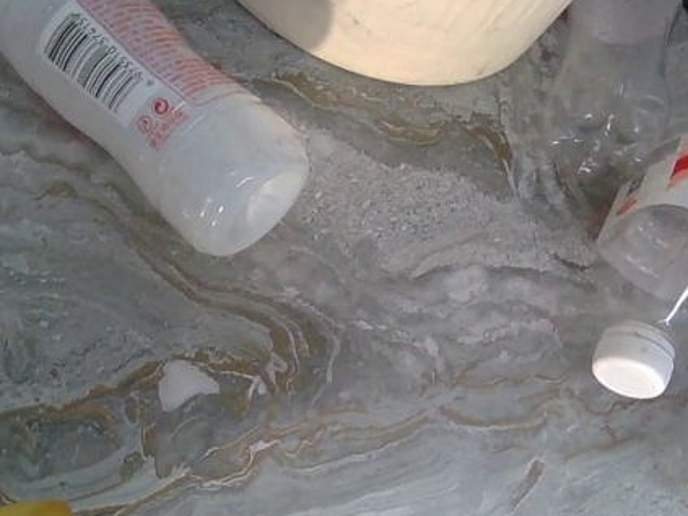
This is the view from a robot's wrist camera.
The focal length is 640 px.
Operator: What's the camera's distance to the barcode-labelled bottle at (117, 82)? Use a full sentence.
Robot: The estimated depth of the barcode-labelled bottle at (117, 82) from the camera is 0.221 m.
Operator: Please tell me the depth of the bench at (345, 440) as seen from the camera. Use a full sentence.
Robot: From where the picture was taken, the bench at (345, 440) is about 0.250 m away.
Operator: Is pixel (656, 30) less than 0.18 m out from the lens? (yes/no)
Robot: No
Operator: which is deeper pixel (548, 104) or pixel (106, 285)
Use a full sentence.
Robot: From the camera's viewpoint, the farther of pixel (548, 104) and pixel (106, 285) is pixel (548, 104).
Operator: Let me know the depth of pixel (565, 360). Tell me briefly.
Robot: The image puts pixel (565, 360) at a depth of 0.294 m.
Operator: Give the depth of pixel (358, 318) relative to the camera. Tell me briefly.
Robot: Pixel (358, 318) appears at a camera distance of 0.273 m.
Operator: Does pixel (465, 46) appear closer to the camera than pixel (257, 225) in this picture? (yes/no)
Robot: No
